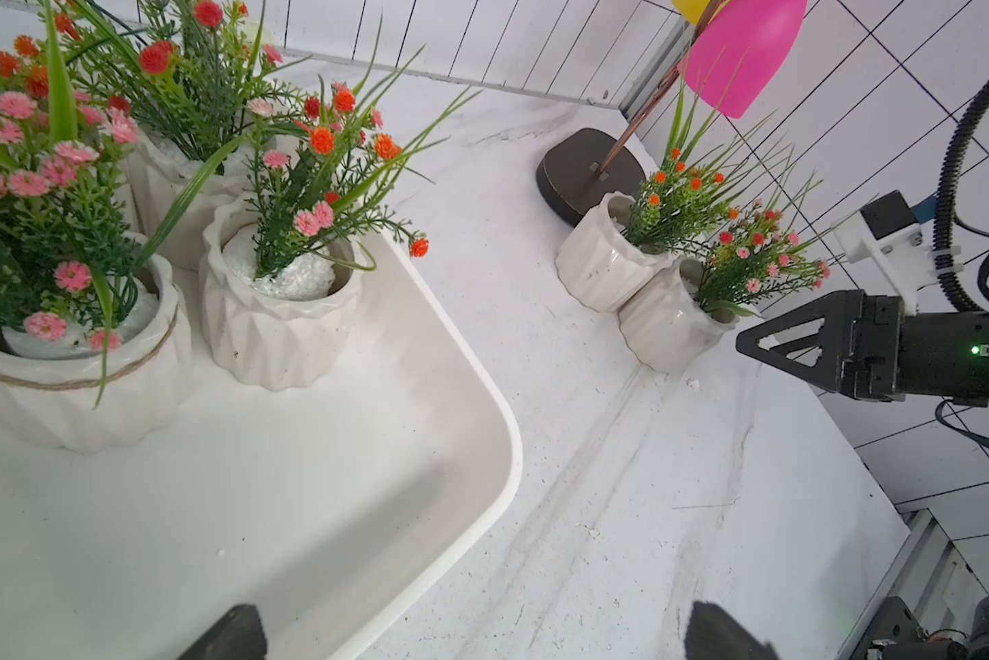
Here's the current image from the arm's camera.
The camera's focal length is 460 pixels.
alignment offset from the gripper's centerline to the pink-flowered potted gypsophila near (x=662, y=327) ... 7.6 in to the right and 3.4 in down
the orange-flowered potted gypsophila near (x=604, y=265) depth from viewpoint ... 17.6 in
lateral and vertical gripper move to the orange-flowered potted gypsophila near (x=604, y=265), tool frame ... 5.3 in to the right and 1.3 in down
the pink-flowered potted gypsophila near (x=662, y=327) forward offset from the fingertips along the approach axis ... 14.1 in
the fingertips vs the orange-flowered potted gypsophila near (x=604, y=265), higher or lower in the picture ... lower
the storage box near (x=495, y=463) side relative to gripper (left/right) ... right
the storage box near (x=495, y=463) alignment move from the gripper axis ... 0.7 in to the right and 3.5 in down
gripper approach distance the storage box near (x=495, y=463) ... 6.4 in
